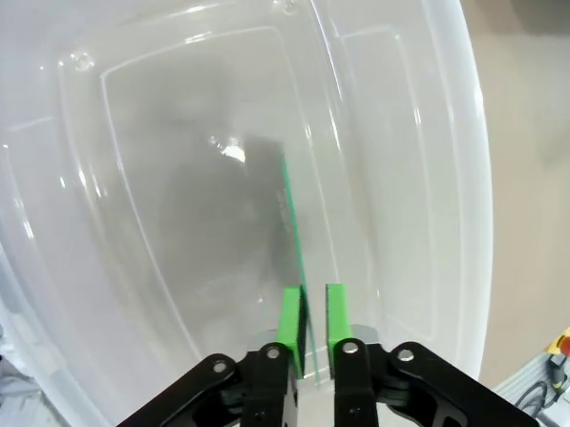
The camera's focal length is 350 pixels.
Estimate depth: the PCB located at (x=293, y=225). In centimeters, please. Approx. 22.7 cm.
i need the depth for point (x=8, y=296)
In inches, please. Approx. 4.1 in.
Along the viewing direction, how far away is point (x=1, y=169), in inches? Approx. 6.7 in.
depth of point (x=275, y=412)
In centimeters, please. Approx. 7.8 cm.
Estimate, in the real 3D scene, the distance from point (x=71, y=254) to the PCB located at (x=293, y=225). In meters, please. Approx. 0.150 m.
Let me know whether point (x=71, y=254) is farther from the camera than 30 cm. No.
